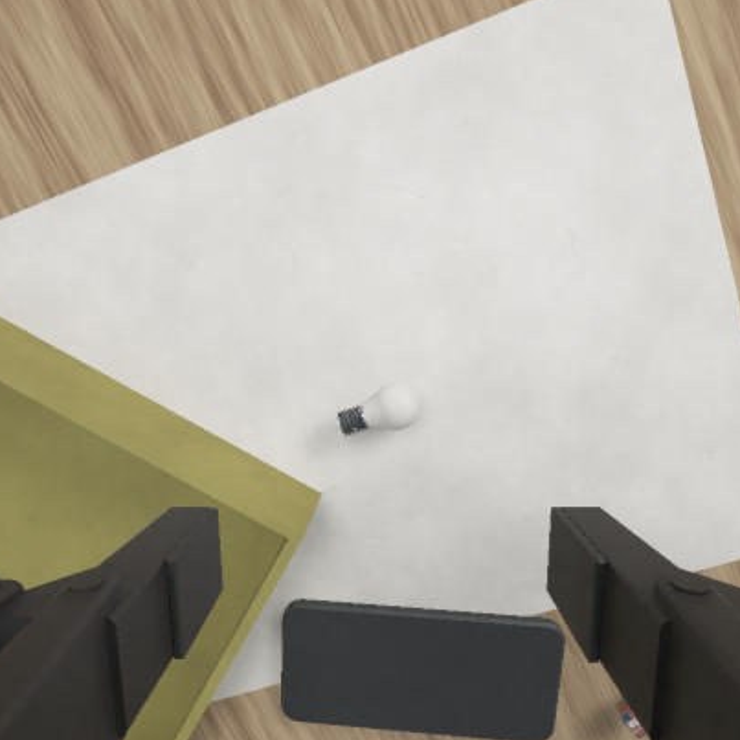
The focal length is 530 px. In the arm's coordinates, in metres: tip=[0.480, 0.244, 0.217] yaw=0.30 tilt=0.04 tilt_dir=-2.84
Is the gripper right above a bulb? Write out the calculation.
Bulb: at (381, 410)
Going straight down, the gripper lands at: (393, 410)
Error right in the picture: about -0.006 m
Error up in the picture: about 0.000 m
Picture right, in the arm's axes = (cos(yaw), sin(yaw)) = (cos(0.30), sin(0.30)) = (0.955, 0.296)
Picture up, in the arm's axes = (-sin(yaw), cos(yaw)) = (-0.296, 0.955)
Move = error right * picture right + error up * picture up = -0.006 * (0.955, 0.296) + 0.000 * (-0.296, 0.955) = (-0.006, -0.002) m
Goal = tip + move = (0.480, 0.244) + (-0.006, -0.002) = (0.474, 0.242) m
Length of the move = sqrt((-0.006)^2 + (-0.002)^2) = 0.006 m
Lined up (within 0.02 m)? 0.006 < 0.02, so yes
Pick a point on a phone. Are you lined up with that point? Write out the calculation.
Phone: at (421, 671)
Going straight down, the gripper lands at: (393, 410)
Error right in the picture: about 0.015 m
Error up in the picture: about -0.149 m
Picture right, in the arm's axes = (cos(yaw), sin(yaw)) = (cos(0.30), sin(0.30)) = (0.955, 0.296)
Picture up, in the arm's axes = (-sin(yaw), cos(yaw)) = (-0.296, 0.955)
Move = error right * picture right + error up * picture up = 0.015 * (0.955, 0.296) + (-0.149) * (-0.296, 0.955) = (0.058, -0.138) m
Goal = tip + move = (0.480, 0.244) + (0.058, -0.138) = (0.538, 0.106) m
Length of the move = sqrt(0.058^2 + (-0.138)^2) = 0.150 m
Lined up (within 0.02 m)? 0.150 >= 0.02, so no
